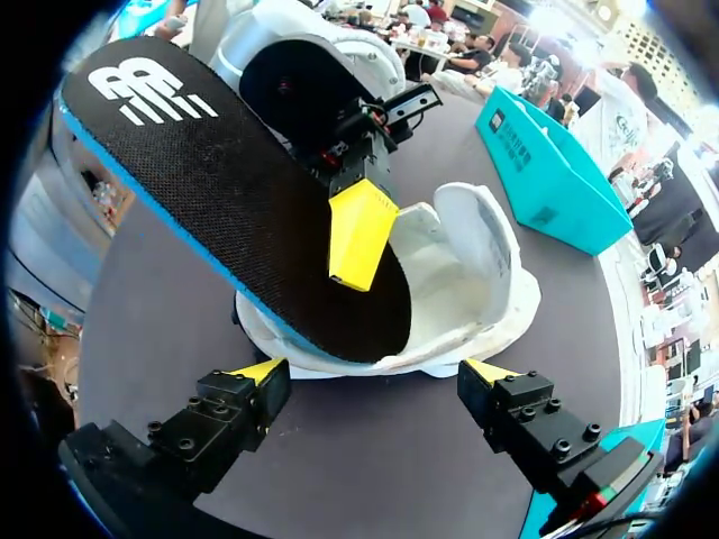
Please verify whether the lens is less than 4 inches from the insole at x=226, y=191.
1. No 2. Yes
2
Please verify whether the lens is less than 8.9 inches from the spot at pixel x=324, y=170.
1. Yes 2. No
1
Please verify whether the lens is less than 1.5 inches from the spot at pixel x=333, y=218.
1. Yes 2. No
2
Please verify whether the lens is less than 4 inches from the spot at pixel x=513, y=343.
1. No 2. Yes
1
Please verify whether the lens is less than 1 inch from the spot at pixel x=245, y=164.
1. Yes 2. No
2
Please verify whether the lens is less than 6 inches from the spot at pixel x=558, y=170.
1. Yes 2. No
2
